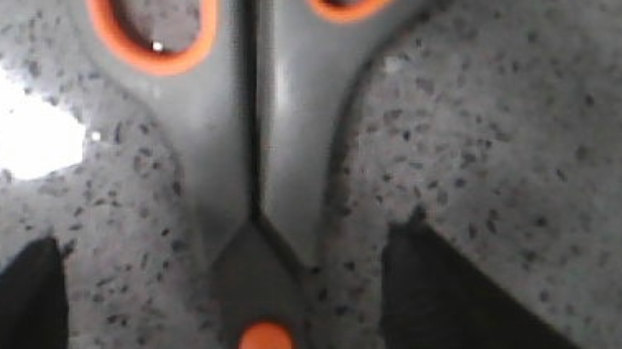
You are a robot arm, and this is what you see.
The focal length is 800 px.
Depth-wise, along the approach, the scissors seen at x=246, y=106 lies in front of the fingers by 0.039 metres.
